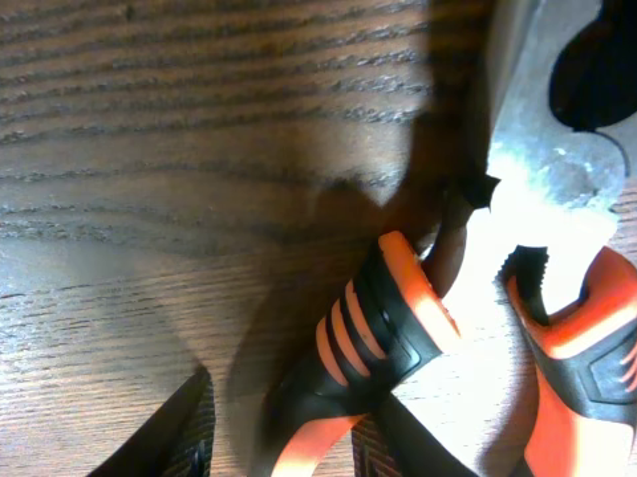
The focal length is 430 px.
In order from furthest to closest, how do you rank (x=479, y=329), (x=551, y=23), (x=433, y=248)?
(x=479, y=329) → (x=433, y=248) → (x=551, y=23)

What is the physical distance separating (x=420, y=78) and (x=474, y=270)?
0.094 ft

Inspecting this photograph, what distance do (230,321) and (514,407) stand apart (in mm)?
72

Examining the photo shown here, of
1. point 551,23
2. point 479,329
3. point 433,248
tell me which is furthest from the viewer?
point 479,329

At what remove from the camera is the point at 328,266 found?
0.080m

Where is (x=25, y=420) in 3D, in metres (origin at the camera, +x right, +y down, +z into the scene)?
(-0.072, 0.045, 0.099)

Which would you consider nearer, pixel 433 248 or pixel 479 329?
pixel 433 248

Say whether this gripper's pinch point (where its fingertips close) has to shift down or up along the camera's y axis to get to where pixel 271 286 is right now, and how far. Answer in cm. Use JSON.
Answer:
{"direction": "up", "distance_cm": 2.5}

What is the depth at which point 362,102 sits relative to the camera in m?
0.064

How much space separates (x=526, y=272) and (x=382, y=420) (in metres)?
0.033

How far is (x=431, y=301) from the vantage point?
0.214 feet

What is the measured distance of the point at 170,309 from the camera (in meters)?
0.082

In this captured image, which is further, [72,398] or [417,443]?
[72,398]

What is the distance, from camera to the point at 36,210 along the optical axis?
6.8cm

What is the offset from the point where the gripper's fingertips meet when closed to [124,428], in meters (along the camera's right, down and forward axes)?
(-0.039, 0.013, 0.008)

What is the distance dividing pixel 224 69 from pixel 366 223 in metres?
0.034

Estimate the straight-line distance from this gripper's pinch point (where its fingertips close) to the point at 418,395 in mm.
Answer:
33

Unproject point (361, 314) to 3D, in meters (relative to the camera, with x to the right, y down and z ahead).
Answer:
(0.007, 0.012, 0.070)

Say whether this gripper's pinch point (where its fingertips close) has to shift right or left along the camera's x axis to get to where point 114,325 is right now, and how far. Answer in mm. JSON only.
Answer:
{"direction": "left", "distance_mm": 32}

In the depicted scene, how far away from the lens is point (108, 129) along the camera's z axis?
62 mm

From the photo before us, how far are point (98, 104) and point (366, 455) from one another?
76 millimetres

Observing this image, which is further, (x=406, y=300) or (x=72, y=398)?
(x=72, y=398)

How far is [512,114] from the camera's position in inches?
2.12

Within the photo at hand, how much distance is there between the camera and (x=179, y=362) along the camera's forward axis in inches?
3.58

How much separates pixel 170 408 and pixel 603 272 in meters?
0.073

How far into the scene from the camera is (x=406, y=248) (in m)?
0.069

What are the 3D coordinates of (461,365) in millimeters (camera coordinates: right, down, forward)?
(31, 28, 97)
